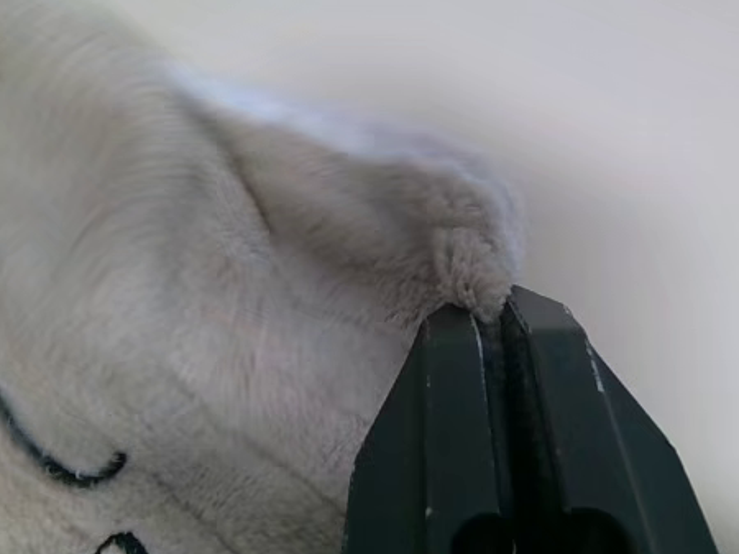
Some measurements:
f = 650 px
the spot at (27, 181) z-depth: 107 mm.
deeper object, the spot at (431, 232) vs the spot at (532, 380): The spot at (431, 232).
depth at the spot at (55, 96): 109 mm.
